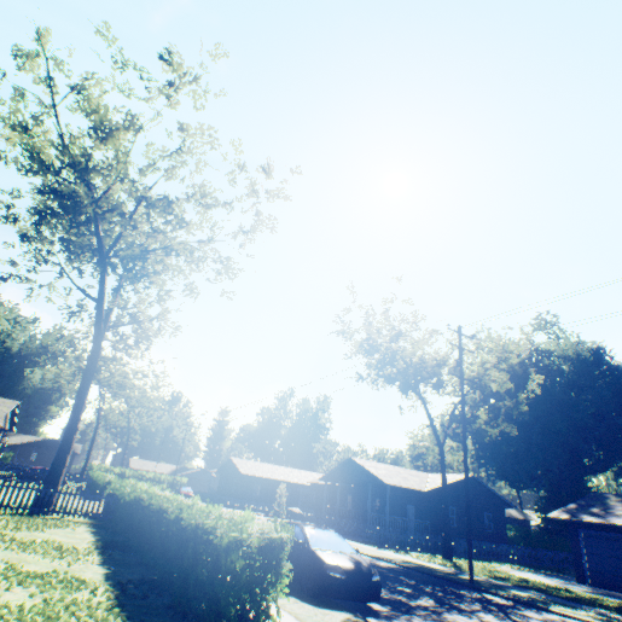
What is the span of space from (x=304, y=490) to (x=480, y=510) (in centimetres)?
2571

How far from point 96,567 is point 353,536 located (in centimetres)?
2854

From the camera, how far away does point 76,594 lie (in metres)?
7.55

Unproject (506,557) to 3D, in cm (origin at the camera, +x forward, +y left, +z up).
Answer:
(3151, -1558, -1974)

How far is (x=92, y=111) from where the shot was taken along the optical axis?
1698 cm

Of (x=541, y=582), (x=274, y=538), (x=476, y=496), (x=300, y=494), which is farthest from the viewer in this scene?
(x=300, y=494)

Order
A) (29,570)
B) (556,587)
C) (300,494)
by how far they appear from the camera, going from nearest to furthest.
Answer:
(29,570)
(556,587)
(300,494)

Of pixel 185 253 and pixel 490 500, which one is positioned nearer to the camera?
pixel 185 253

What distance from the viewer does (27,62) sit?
58.1ft

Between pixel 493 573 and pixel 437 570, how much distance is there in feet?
16.2

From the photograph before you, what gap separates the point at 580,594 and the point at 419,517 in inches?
723

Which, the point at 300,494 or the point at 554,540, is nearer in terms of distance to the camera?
the point at 554,540

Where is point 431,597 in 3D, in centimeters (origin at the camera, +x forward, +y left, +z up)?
(1289, -394, -943)

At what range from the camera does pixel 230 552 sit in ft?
20.2

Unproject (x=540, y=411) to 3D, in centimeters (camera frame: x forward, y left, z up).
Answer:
(5082, -2945, -1297)

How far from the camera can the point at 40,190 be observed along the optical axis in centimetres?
2037

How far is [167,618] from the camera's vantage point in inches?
278

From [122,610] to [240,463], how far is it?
181 feet

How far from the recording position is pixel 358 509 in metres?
43.5

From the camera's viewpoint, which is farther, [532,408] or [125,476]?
[125,476]

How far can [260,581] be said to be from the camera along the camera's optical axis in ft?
19.7

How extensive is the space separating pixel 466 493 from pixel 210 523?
14.8 m

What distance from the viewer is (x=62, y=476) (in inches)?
728
